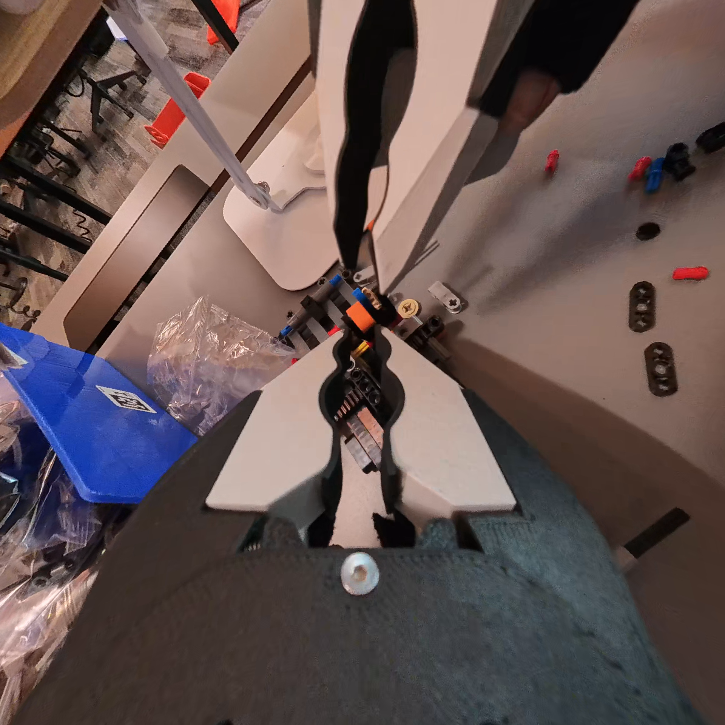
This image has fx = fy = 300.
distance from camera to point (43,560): 5.6 inches
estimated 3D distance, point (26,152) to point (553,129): 191.1 inches
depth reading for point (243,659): 1.6 inches
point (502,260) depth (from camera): 6.9 inches
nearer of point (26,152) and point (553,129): point (553,129)
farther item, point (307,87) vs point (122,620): point (307,87)
